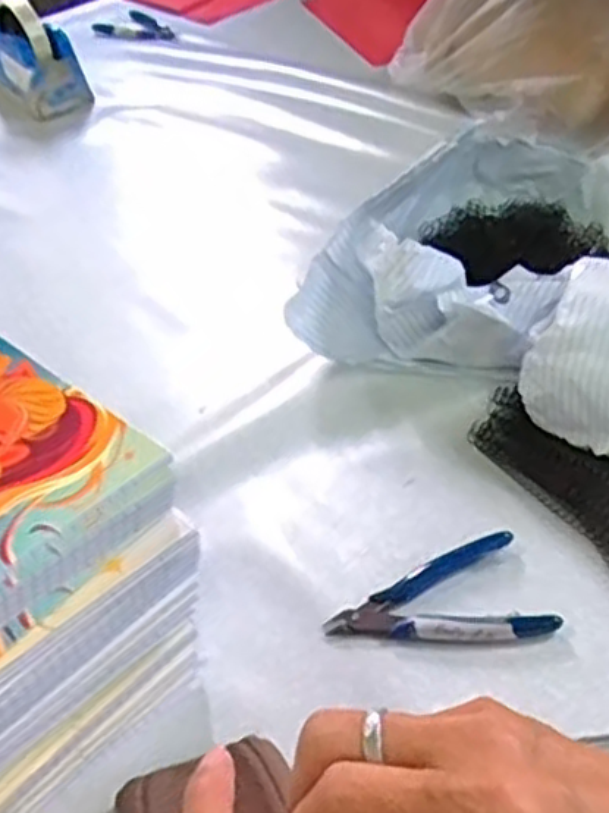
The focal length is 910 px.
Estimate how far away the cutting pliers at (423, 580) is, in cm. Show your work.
Edges: (324, 624), (513, 540)
Physical span across the line of sight ≈ 11.6 cm
Span in pixels = √((513 − 324)² + (624 − 540)²) = 207 px
Depth = focal length × physical span ÷ span in pixels = 910 × 11.6 ÷ 207 = 51.0 cm
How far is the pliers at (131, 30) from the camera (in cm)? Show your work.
Edges: (90, 27), (170, 28)
Physical span across the line of sight ≈ 10.7 cm
Span in pixels = √((170 − 90)² + (28 − 27)²) = 80 px
Depth = focal length × physical span ÷ span in pixels = 910 × 10.7 ÷ 80 = 121.7 cm
